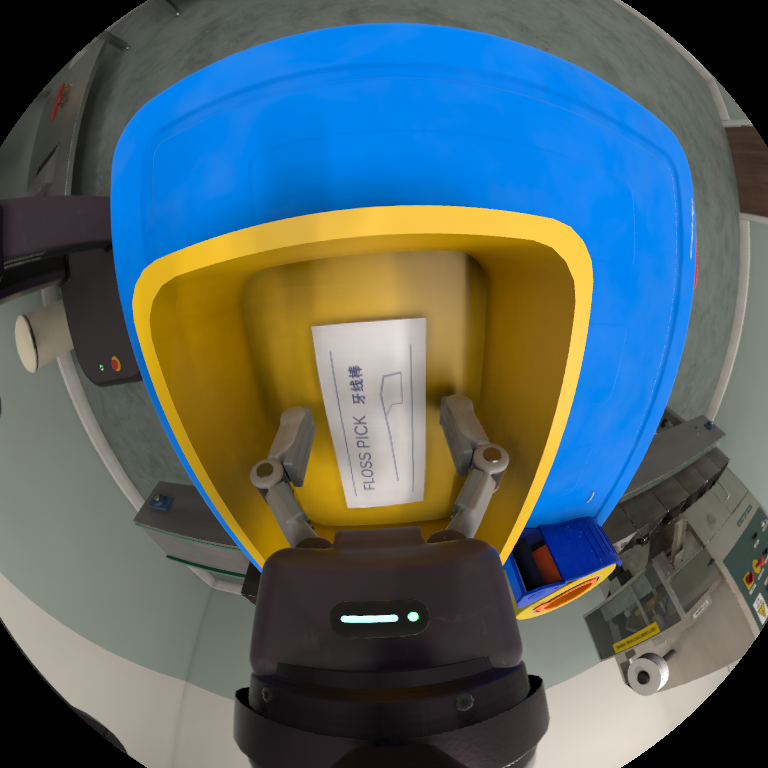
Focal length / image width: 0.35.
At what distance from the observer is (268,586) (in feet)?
0.14

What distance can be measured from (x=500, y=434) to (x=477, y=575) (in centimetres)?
7.4

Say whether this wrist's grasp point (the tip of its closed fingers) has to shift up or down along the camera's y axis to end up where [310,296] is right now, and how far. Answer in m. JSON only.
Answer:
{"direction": "up", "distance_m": 0.053}

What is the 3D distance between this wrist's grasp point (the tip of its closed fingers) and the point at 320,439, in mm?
39

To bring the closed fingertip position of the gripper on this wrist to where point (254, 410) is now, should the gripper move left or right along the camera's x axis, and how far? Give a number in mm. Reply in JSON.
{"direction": "left", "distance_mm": 57}

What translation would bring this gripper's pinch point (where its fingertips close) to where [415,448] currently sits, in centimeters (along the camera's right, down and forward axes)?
(2.0, 1.8, 2.1)

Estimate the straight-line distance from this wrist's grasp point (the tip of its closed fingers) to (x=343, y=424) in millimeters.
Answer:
22

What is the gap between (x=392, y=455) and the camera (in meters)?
0.14

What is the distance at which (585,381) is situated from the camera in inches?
5.23

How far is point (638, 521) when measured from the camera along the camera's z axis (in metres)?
0.40

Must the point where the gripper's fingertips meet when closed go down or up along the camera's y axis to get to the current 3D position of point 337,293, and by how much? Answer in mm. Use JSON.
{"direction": "up", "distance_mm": 54}

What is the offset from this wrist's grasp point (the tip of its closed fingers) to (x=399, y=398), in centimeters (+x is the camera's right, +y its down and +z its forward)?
(1.0, -1.0, 0.7)

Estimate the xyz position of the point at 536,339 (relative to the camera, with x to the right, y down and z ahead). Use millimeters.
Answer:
(48, -14, 76)

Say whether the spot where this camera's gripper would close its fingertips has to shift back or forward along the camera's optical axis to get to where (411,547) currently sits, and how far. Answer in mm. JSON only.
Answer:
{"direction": "back", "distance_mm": 65}

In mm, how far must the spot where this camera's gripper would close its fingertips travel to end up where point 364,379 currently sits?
19

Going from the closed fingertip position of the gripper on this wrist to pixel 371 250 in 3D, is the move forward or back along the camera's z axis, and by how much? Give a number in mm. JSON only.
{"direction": "back", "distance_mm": 33}

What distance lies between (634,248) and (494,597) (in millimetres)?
183

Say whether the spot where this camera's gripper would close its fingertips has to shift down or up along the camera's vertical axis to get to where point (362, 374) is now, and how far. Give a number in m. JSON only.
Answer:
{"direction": "up", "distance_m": 0.021}

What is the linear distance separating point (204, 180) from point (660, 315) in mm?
280

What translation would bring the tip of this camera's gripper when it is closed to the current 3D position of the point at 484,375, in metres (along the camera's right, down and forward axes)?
(0.051, -0.020, 0.004)
